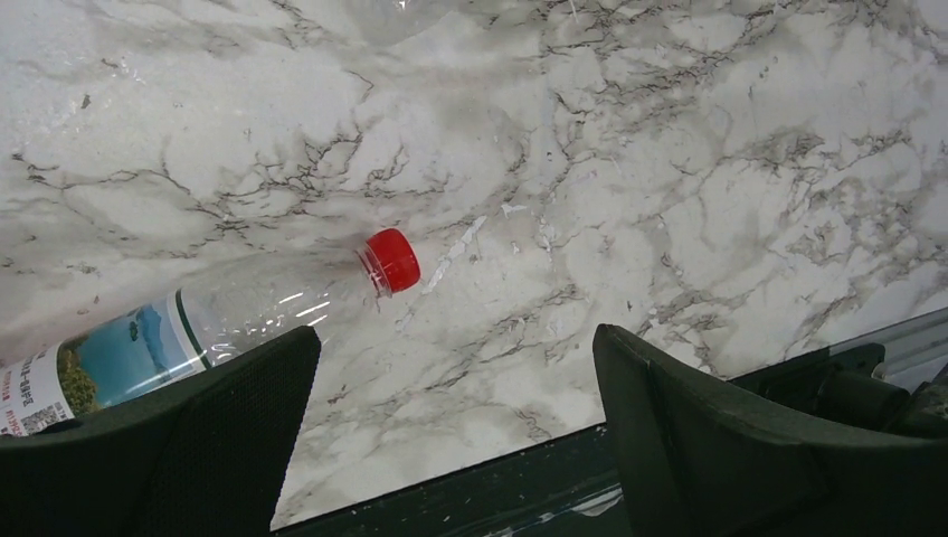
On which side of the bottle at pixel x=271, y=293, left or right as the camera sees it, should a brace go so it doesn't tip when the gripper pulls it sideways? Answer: right
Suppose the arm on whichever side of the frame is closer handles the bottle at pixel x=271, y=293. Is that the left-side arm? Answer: yes
